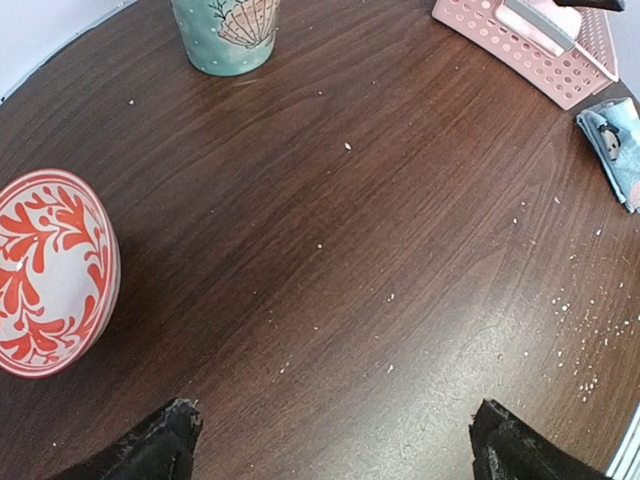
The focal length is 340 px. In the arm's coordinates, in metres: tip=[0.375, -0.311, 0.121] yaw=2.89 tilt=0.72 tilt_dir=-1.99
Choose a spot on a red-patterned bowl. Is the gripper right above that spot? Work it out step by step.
Red-patterned bowl: pixel (58, 245)
Spot straight below the gripper: (305, 384)
Error right in the picture ≈ -0.169 m
Error up in the picture ≈ 0.074 m
Picture right, in the arm's axes = (cos(yaw), sin(yaw)) = (cos(2.89), sin(2.89)) = (-0.969, 0.249)
Picture up, in the arm's axes = (-sin(yaw), cos(yaw)) = (-0.249, -0.969)
Move = error right × picture right + error up × picture up = -0.169 × (-0.969, 0.249) + 0.074 × (-0.249, -0.969) = (0.145, -0.114) m
New position = tip + move = (0.375, -0.311) + (0.145, -0.114) = (0.520, -0.425) m
Length of the move = √(0.145² + (-0.114)²) = 0.184 m
Lined up (within 0.02 m)? 0.184 ≥ 0.02, so no
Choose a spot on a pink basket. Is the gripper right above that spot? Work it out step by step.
Pink basket: pixel (570, 77)
Spot straight below the gripper: (305, 384)
Error right in the picture ≈ 0.262 m
Error up in the picture ≈ 0.275 m
Picture right, in the arm's axes = (cos(yaw), sin(yaw)) = (cos(2.89), sin(2.89)) = (-0.969, 0.249)
Picture up, in the arm's axes = (-sin(yaw), cos(yaw)) = (-0.249, -0.969)
Move = error right × picture right + error up × picture up = 0.262 × (-0.969, 0.249) + 0.275 × (-0.249, -0.969) = (-0.322, -0.201) m
New position = tip + move = (0.375, -0.311) + (-0.322, -0.201) = (0.053, -0.512) m
Length of the move = √((-0.322)² + (-0.201)²) = 0.380 m
Lined up (within 0.02 m)? 0.380 ≥ 0.02, so no
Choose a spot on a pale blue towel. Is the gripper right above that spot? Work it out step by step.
Pale blue towel: pixel (610, 124)
Spot straight below the gripper: (305, 384)
Error right in the picture ≈ 0.324 m
Error up in the picture ≈ 0.237 m
Picture right, in the arm's axes = (cos(yaw), sin(yaw)) = (cos(2.89), sin(2.89)) = (-0.969, 0.249)
Picture up, in the arm's axes = (-sin(yaw), cos(yaw)) = (-0.249, -0.969)
Move = error right × picture right + error up × picture up = 0.324 × (-0.969, 0.249) + 0.237 × (-0.249, -0.969) = (-0.373, -0.149) m
New position = tip + move = (0.375, -0.311) + (-0.373, -0.149) = (0.002, -0.460) m
Length of the move = √((-0.373)² + (-0.149)²) = 0.402 m
Lined up (within 0.02 m)? 0.402 ≥ 0.02, so no
